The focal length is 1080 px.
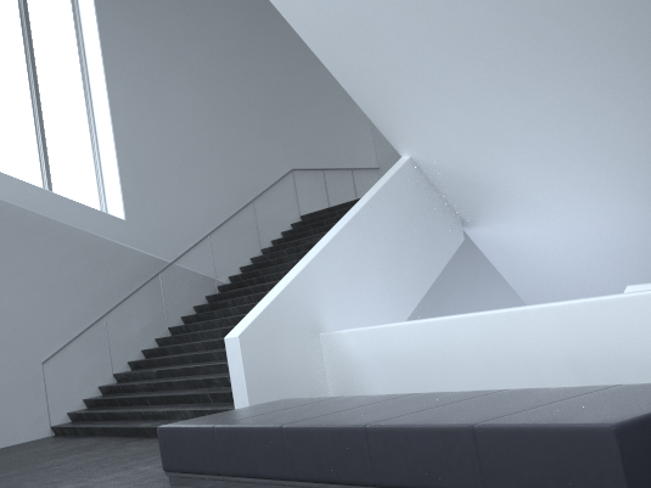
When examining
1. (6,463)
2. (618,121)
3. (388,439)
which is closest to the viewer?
(388,439)

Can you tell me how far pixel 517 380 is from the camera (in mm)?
11907

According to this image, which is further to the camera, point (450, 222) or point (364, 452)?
point (450, 222)

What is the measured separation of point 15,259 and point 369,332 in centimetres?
779

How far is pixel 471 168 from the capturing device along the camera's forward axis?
57.3 ft

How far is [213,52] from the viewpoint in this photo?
77.5 feet

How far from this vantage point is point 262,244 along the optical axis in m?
23.9

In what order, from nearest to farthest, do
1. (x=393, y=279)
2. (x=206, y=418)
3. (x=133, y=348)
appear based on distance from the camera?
(x=206, y=418) < (x=393, y=279) < (x=133, y=348)

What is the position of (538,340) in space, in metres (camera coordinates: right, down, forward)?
(2.26, 1.02, 11.58)

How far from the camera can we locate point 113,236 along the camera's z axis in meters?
20.7

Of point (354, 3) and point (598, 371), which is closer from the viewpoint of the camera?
point (598, 371)

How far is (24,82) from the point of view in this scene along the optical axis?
2039cm

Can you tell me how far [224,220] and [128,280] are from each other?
3033mm

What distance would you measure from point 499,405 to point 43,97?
15140mm

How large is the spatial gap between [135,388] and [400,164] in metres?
5.92

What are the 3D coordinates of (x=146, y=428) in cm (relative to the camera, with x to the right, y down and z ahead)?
(-257, 265, 1571)

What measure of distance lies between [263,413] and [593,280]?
10.4 m

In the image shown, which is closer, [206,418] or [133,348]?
[206,418]

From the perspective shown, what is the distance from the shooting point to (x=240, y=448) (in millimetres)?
9328

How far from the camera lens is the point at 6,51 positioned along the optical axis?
2018 centimetres

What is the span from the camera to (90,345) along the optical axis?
19.9 meters

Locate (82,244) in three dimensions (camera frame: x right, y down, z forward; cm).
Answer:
(-453, 0, 2009)

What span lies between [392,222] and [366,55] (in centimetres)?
299
